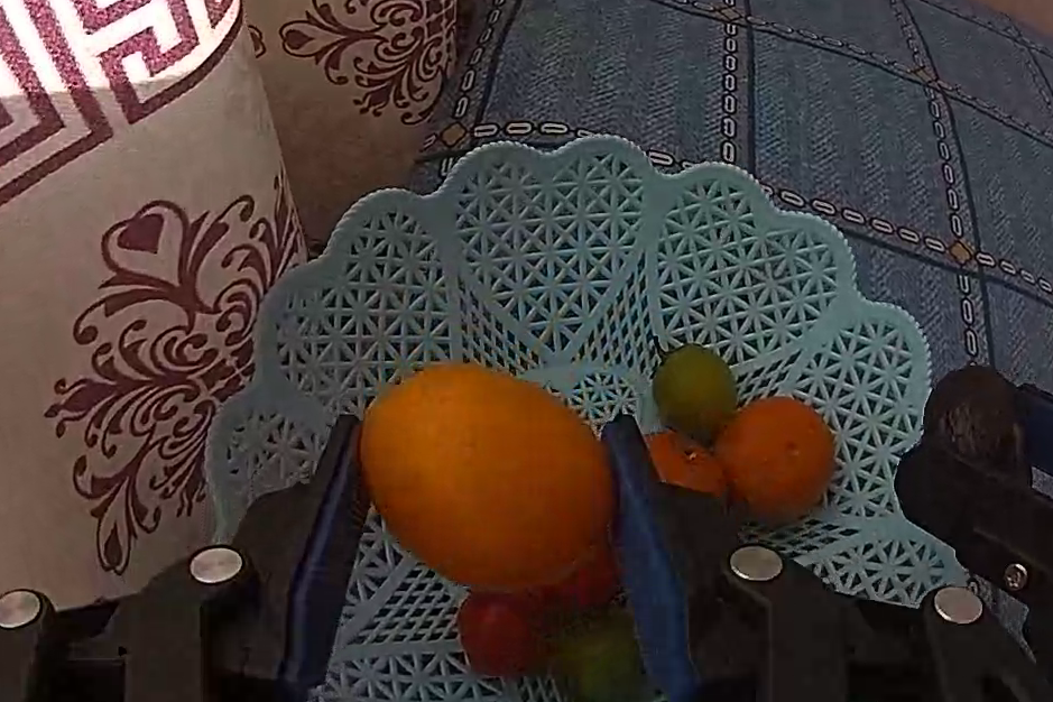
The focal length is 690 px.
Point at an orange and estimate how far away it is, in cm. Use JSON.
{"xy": [486, 471], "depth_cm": 9.9}
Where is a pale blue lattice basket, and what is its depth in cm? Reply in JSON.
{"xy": [554, 269], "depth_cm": 24.0}
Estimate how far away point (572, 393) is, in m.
0.23
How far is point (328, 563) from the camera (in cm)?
8.5
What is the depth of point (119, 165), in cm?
12.1
